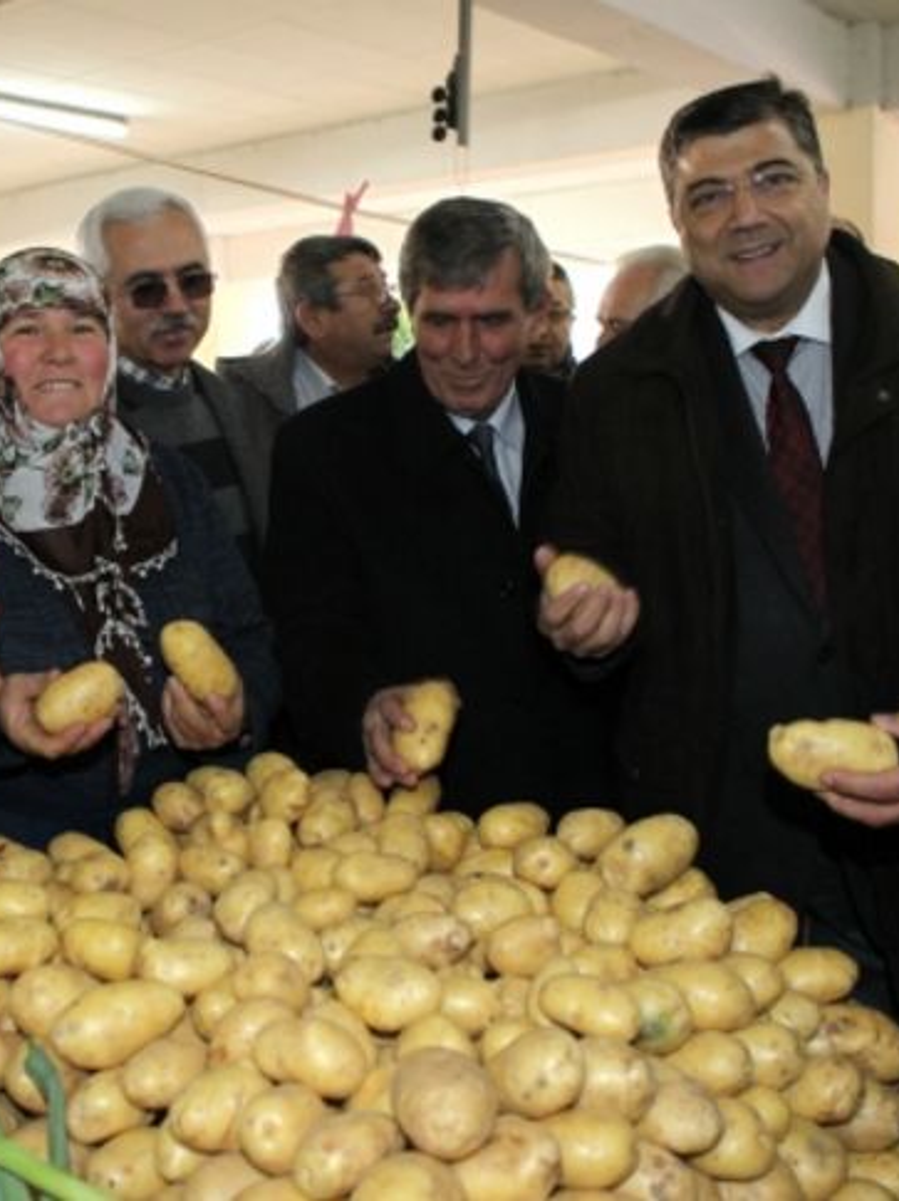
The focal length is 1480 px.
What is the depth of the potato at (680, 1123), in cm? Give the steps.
Edge pixels: (651, 1099), (718, 1139)
Actual size ~ 6.2 cm
Size in the image = sqrt((718 - 651)**2 + (1139 - 1099)**2) = 78 px
Distance from the camera = focal length * actual size / size in the image = 1480 * 6.2 / 78 = 117.6 cm
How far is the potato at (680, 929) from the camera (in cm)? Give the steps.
Edge pixels: (629, 941), (732, 924)
Actual size ~ 10.0 cm
Size in the image = sqrt((732 - 629)**2 + (941 - 924)**2) = 104 px
Distance from the camera = focal length * actual size / size in the image = 1480 * 10.0 / 104 = 142.3 cm
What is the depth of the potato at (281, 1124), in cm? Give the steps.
Edge pixels: (301, 1087), (252, 1164)
Actual size ~ 6.9 cm
Size in the image = sqrt((301 - 252)**2 + (1164 - 1087)**2) = 91 px
Distance from the camera = focal length * actual size / size in the image = 1480 * 6.9 / 91 = 112.2 cm
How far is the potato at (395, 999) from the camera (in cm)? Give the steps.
Edge pixels: (334, 990), (442, 990)
Actual size ~ 9.4 cm
Size in the image = 442 - 334 = 108 px
Distance from the camera = focal length * actual size / size in the image = 1480 * 9.4 / 108 = 128.8 cm
